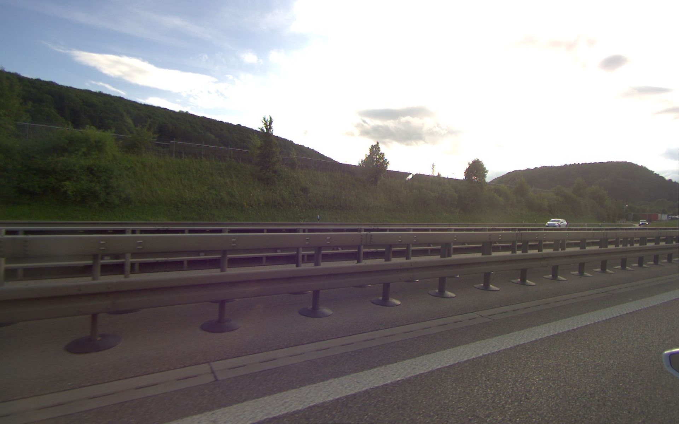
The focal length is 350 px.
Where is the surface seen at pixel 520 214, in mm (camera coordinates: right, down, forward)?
(31905, 9, 62279)

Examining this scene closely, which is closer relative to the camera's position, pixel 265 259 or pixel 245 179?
pixel 265 259

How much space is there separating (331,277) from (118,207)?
80.4 ft

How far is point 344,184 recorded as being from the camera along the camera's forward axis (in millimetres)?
40527

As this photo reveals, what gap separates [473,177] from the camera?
54.1 m

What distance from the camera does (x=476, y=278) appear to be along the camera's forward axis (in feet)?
25.0

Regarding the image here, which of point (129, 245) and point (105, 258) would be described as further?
point (105, 258)

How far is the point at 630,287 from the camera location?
7578mm

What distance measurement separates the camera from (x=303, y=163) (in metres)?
43.4

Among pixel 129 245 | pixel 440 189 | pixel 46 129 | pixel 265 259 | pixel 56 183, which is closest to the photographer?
pixel 129 245

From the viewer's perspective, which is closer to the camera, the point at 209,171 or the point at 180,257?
the point at 180,257

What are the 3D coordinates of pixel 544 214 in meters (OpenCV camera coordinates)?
(40.77, -0.08, 70.14)

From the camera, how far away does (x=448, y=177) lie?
55582 mm

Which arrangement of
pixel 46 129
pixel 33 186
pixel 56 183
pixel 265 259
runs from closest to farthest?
1. pixel 265 259
2. pixel 33 186
3. pixel 56 183
4. pixel 46 129

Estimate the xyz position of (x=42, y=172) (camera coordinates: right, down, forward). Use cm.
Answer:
(-1931, -258, 2242)

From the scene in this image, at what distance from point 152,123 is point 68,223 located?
28644 millimetres

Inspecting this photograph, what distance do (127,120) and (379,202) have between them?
25.8m

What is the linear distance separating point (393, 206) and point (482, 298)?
35.9 meters

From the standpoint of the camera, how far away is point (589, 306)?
5.82 metres

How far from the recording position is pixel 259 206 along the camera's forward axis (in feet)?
99.9

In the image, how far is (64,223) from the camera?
4649 mm

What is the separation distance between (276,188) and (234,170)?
14.4 feet

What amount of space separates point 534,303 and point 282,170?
33.1 meters
